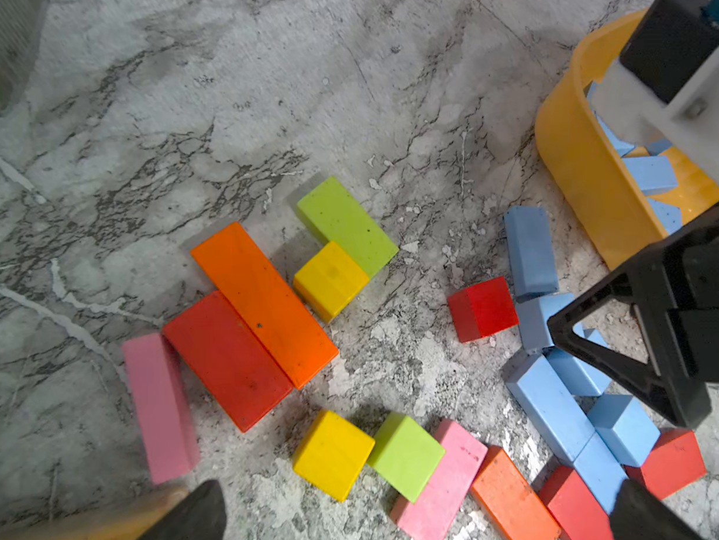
Of the yellow cube at (335, 448) and the red cube at (483, 308), the object with the larger distance to the gripper's fingertips is the red cube.
The side of the image the yellow cube at (335, 448) must move toward to reach the yellow tray at (616, 216) is the right.
In terms of distance from the viewer, the yellow cube at (335, 448) is, compared with the yellow tray at (616, 216), closer.
Considering only the image's vertical axis, the way the red cube at (483, 308) lies from the yellow tray at (616, 216) is down.
